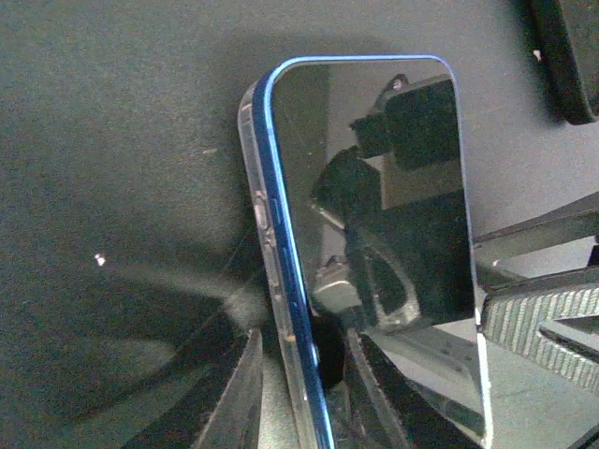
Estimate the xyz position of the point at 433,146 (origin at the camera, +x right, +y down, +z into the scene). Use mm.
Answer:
(41, -25, 112)

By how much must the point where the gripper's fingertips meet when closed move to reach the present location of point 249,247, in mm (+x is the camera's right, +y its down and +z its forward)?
(-14, -28, 4)

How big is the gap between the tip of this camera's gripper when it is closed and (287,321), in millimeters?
9

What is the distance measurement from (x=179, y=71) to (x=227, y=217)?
0.122 ft

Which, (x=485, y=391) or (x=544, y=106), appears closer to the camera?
(x=485, y=391)

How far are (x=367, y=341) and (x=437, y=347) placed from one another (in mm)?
41

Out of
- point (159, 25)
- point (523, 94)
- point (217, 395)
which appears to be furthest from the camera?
point (523, 94)

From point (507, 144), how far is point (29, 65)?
0.579 feet

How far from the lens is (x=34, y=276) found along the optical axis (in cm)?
7.4

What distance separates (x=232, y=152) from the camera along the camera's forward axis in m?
0.10

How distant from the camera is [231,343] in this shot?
99mm

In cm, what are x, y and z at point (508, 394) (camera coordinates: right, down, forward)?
(10.3, 8.2, 17.9)

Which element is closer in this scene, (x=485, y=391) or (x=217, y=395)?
(x=217, y=395)

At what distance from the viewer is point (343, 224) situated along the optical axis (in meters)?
0.10

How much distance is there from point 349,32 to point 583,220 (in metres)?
0.10

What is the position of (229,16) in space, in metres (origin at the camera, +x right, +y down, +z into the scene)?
(-0.018, -0.054, 0.094)

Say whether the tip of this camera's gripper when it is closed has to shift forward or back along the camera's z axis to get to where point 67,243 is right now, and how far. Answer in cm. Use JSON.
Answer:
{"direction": "back", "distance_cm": 1.8}

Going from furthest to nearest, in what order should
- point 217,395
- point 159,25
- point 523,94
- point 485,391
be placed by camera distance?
point 523,94
point 485,391
point 159,25
point 217,395

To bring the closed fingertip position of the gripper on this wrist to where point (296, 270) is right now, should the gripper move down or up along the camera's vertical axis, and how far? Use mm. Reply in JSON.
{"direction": "up", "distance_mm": 22}

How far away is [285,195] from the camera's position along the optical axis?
0.09m

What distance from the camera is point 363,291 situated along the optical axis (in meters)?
0.10

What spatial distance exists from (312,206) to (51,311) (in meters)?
0.06

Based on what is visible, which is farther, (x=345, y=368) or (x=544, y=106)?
(x=544, y=106)

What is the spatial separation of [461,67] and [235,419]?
148 mm

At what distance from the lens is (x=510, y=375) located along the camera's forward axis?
0.18m

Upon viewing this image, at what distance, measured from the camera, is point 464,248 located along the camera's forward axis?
0.12 metres

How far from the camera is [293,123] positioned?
0.09m
